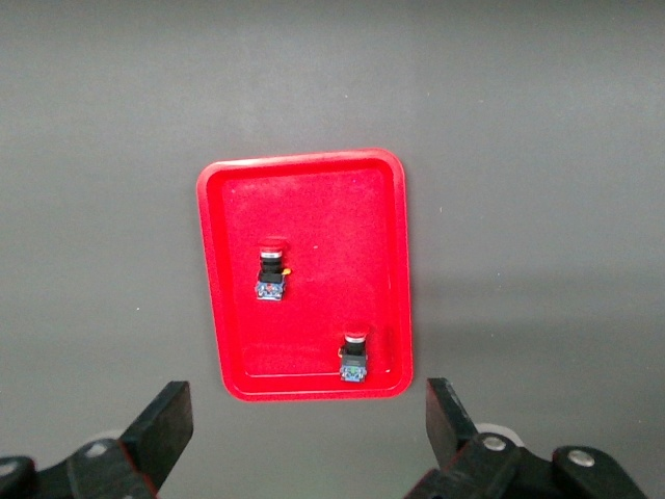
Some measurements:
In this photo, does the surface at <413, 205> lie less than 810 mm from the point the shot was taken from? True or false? True.
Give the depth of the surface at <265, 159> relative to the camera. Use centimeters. Looks like 52.4 cm.
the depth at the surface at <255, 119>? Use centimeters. Estimated at 52.2 cm.
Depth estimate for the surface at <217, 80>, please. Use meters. Somewhere near 0.516 m.
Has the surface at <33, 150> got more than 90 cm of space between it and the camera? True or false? False.
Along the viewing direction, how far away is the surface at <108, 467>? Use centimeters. About 9.7 cm from the camera.
